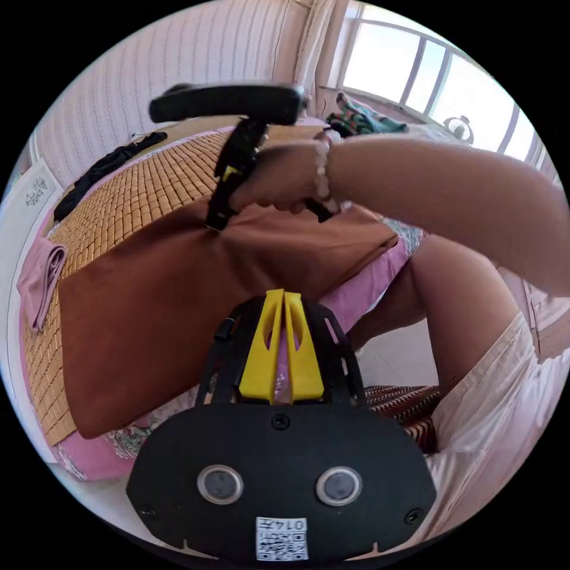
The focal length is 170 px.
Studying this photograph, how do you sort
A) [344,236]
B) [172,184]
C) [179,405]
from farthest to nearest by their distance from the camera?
1. [172,184]
2. [344,236]
3. [179,405]

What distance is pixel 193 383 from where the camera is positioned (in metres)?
0.14

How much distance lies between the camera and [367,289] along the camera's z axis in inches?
9.95

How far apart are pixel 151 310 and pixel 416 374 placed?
3.532 feet

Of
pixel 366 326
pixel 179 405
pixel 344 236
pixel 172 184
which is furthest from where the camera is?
pixel 366 326

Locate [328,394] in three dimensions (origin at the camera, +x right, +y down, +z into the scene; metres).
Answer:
(0.017, 0.043, 0.061)

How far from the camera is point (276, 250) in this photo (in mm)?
210

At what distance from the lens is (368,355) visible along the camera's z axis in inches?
27.25

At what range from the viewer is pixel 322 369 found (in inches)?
2.74

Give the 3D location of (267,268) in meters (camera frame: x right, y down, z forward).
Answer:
(-0.025, -0.027, 0.202)

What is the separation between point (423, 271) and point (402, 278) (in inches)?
2.33

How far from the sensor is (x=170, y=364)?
136 millimetres

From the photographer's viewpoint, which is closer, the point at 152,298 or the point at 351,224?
the point at 152,298

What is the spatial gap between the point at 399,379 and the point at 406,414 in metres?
0.51

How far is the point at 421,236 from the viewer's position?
14.88 inches

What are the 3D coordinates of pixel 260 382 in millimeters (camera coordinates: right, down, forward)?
(-11, 39, 63)

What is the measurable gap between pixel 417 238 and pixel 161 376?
0.58 m

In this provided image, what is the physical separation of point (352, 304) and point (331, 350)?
0.17 metres

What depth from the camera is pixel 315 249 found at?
21.9 centimetres

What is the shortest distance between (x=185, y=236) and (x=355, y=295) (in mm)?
260

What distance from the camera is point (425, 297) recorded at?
0.29 m

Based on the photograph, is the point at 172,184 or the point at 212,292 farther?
the point at 172,184
